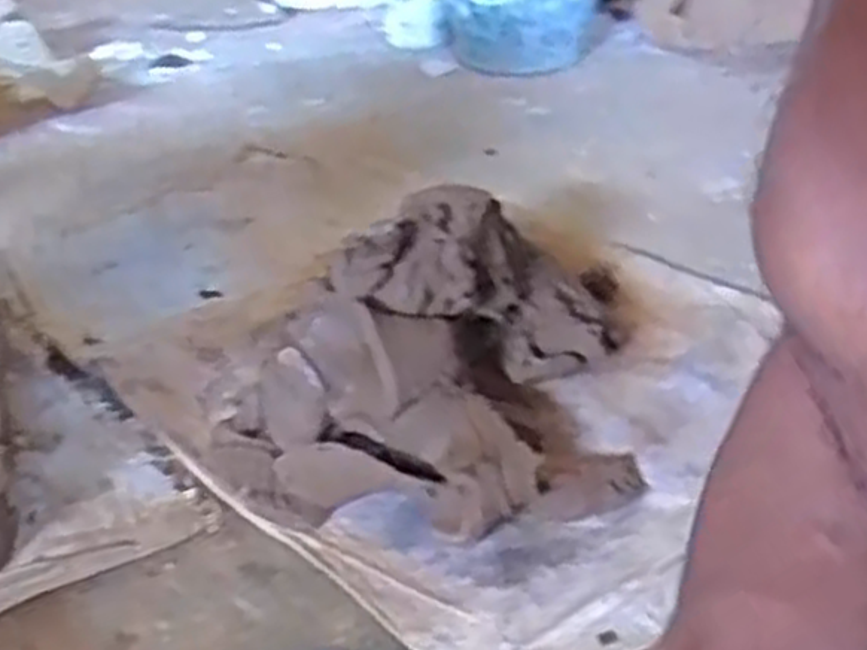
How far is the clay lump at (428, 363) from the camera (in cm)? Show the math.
Opposite edges: (213, 459), (635, 459)
Actual span ≈ 27.6 cm
Span in the image = 635 - 213 = 422 px
Focal length ≈ 1140 px
Distance from the camera = focal length * actual span / span in the image = 1140 * 27.6 / 422 = 74.6 cm
